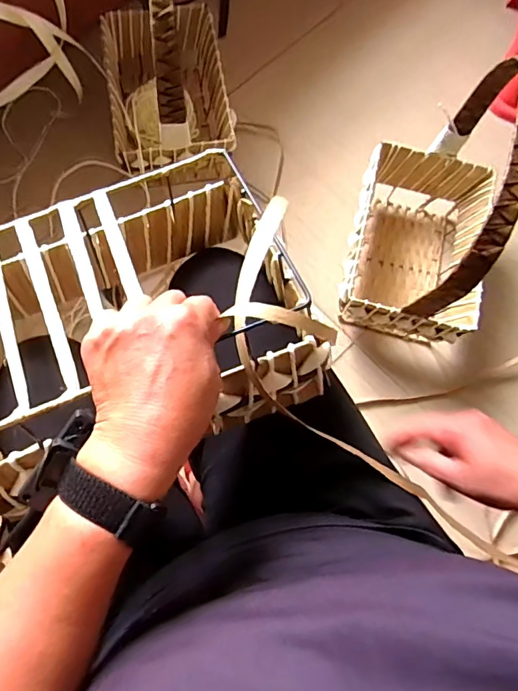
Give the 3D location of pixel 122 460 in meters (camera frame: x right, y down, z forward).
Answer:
(-0.075, 0.063, 0.254)

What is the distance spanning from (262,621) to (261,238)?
0.27 metres

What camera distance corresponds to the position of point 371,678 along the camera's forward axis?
216 millimetres

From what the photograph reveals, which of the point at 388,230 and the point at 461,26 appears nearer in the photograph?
the point at 388,230

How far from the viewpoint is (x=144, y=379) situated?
0.27 meters

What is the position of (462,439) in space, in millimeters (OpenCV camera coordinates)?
(167, 78, 418)

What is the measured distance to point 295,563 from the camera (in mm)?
326

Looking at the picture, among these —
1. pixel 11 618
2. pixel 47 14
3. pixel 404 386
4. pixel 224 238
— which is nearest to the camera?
pixel 11 618

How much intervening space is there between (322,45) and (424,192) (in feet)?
1.58

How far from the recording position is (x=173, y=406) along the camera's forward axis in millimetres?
264

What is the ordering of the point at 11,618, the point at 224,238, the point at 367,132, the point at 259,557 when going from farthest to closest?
the point at 367,132
the point at 224,238
the point at 259,557
the point at 11,618

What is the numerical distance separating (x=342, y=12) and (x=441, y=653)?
1425 millimetres

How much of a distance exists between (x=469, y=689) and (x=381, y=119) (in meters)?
1.16

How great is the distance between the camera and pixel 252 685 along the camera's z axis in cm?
21.4

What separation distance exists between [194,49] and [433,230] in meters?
0.67

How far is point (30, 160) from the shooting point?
1.00 m

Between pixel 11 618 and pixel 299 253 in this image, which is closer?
pixel 11 618

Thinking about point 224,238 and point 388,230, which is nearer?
point 224,238

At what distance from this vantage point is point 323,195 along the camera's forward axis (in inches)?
42.18

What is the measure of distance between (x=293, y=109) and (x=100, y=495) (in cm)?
113.6

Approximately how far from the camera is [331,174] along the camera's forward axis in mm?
1094

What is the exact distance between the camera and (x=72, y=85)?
2.902ft

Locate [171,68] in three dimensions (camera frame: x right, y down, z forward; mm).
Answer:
(-136, -424, 722)
